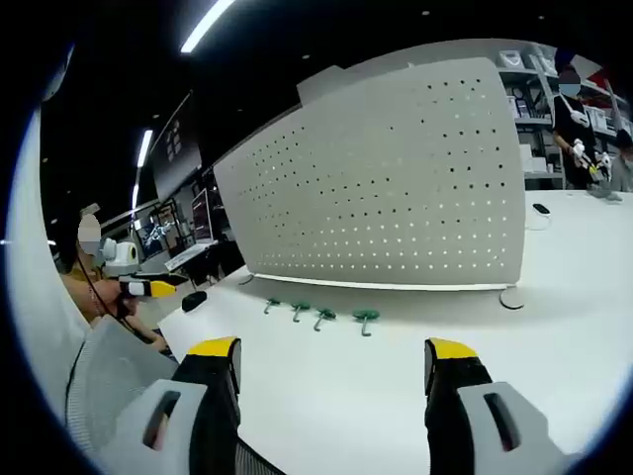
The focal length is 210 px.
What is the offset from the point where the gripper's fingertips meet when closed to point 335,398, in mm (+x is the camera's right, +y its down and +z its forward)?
(-3, 130, 72)

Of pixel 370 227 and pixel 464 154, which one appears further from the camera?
pixel 370 227

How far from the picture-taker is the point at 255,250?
0.582 m

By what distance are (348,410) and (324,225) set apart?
0.323 meters

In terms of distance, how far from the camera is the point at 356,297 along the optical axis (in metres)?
0.398

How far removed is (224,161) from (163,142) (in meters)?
0.642

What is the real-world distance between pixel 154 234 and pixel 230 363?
16.441 feet

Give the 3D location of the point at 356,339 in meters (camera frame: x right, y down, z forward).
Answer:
(0.042, 0.145, 0.289)

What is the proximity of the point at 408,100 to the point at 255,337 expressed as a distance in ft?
1.557

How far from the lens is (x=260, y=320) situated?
0.402 metres

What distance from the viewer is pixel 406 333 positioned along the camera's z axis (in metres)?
0.268

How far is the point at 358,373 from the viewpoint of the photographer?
0.229m

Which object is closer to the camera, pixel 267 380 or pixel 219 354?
pixel 219 354

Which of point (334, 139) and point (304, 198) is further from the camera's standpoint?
point (304, 198)

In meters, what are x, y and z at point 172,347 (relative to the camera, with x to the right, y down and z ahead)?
(-0.367, 0.246, 0.343)

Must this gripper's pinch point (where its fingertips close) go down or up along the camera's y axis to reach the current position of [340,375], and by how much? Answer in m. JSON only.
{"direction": "down", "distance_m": 0.117}

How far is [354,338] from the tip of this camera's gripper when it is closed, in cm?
19.0

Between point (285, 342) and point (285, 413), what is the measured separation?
139 mm

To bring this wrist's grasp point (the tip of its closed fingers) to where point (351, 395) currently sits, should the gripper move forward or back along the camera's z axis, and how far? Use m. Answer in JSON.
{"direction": "forward", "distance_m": 0.071}

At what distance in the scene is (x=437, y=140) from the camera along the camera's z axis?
242 mm

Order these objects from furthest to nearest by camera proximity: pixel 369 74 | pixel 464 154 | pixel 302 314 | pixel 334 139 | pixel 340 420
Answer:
pixel 369 74 > pixel 302 314 > pixel 334 139 > pixel 464 154 > pixel 340 420

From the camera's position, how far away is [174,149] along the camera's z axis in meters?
0.686

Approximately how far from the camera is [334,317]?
35.4 centimetres

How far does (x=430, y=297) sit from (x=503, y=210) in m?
0.192

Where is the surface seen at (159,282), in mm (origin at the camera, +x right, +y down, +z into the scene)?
(-288, 67, 266)

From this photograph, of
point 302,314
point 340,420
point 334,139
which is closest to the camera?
point 340,420

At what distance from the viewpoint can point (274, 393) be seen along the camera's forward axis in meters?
0.221
